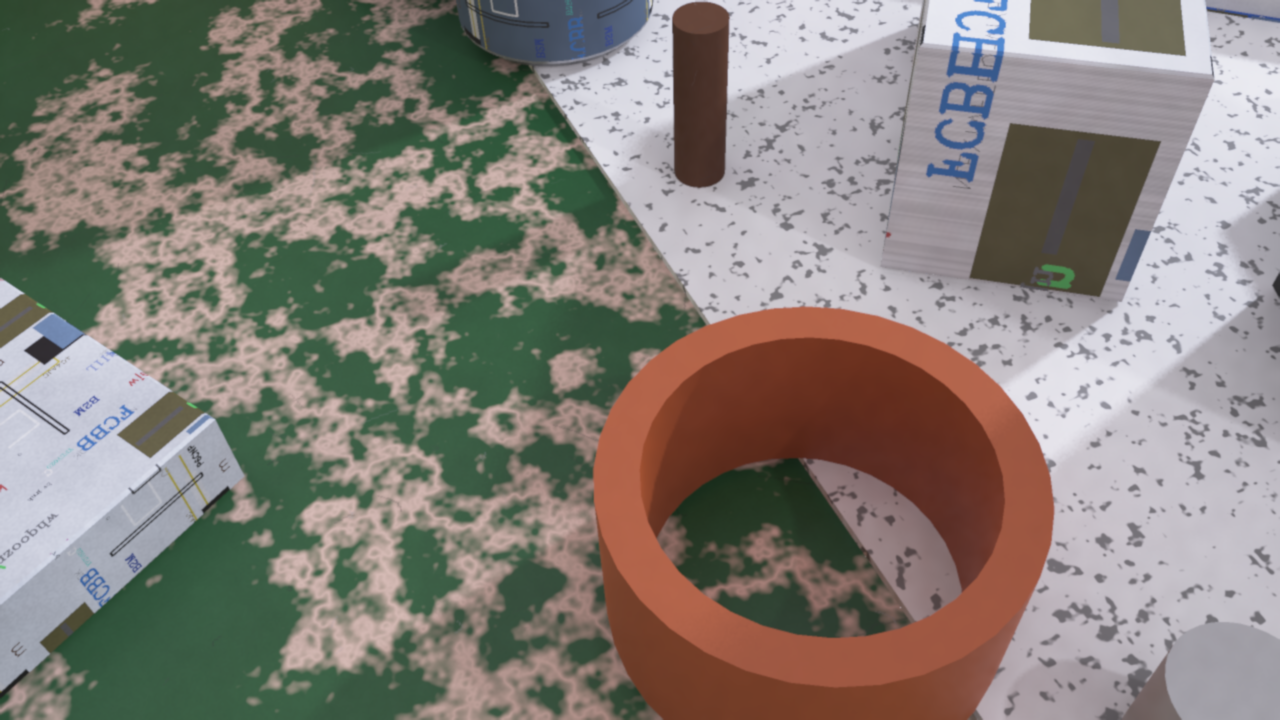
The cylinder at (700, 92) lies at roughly 0.345 m from the camera.
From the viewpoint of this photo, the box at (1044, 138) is 0.299 m away.
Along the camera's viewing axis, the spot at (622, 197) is 0.373 m out.
